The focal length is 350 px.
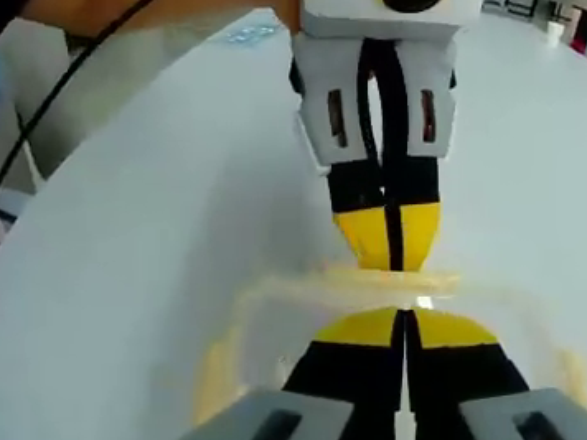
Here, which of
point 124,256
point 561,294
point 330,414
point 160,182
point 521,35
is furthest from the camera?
point 521,35

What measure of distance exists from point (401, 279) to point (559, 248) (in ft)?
0.653

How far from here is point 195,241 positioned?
0.906 feet

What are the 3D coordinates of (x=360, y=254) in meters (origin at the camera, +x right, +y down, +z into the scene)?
(0.030, 0.016, 0.159)

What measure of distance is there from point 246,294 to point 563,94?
69.5 cm

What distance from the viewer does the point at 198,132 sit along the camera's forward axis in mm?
396

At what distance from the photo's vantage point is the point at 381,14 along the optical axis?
11.9 cm

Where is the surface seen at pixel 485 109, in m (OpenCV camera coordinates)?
(0.283, -0.163, 0.443)

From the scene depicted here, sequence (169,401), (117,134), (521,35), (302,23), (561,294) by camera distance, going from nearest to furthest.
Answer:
(302,23)
(169,401)
(561,294)
(117,134)
(521,35)

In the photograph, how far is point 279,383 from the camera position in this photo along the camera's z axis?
193mm

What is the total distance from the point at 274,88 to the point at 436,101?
14.82 inches

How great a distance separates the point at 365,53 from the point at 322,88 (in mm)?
29

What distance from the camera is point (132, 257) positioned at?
26.3cm

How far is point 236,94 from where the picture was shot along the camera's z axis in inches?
18.59

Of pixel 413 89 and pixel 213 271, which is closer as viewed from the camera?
pixel 413 89

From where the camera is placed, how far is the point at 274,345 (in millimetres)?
212

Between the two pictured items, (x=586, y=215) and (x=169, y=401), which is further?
(x=586, y=215)

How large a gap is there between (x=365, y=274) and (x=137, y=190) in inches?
9.93

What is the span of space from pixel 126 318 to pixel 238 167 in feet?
0.613

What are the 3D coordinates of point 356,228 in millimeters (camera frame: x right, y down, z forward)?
(28, 4, 156)

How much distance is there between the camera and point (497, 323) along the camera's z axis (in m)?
0.205

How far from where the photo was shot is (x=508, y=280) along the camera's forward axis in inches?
8.99

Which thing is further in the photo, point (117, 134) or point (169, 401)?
point (117, 134)
